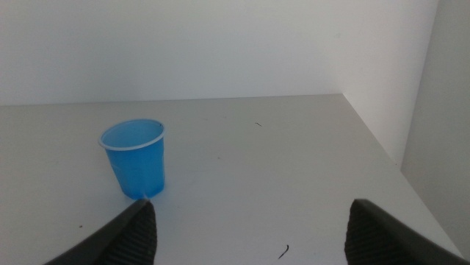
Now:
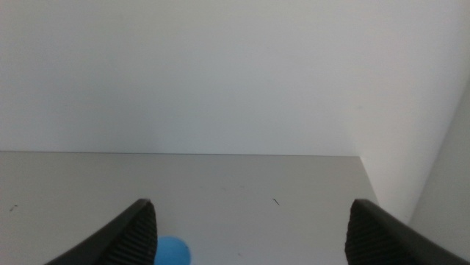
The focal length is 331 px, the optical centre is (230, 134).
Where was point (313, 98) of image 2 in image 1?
[290, 27]
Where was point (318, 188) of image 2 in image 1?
[300, 114]
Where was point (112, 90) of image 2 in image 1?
[93, 27]
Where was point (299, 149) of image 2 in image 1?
[281, 89]
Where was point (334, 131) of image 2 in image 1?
[314, 65]
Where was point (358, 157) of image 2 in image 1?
[342, 94]
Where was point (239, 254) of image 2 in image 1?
[219, 158]
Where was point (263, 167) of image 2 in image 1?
[245, 104]
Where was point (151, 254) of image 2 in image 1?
on the gripper
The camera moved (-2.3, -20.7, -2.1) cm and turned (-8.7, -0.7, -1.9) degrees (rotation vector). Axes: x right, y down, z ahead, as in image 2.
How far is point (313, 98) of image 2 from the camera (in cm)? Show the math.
In image 1: (290, 27)
Lens distortion: small
Corrected for the turn = (290, 27) rotated by (8.7, 0.7, 1.9) degrees = (303, -30)
Shift in y = -30 - 98 = -128 px
Pixels from centre = -30 - 134 = -164 px
Depth = (focal length * move down - pixels from centre * move ahead) / shift = (331 * (-20.7) - (-164) * (-2.1)) / (-128) = (-6851.7 - 344.4) / (-128) = -7196.1 / (-128) = 56.2 cm
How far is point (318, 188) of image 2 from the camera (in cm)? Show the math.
In image 1: (300, 114)
Lens distortion: small
Corrected for the turn = (300, 114) rotated by (8.7, 0.7, 1.9) degrees = (307, 65)
Shift in y = 65 - 188 = -123 px
Pixels from centre = 65 - 134 = -69 px
Depth = (focal length * move down - pixels from centre * move ahead) / shift = (331 * (-20.7) - (-69) * (-2.1)) / (-123) = (-6851.7 - 144.9) / (-123) = -6996.6 / (-123) = 56.9 cm
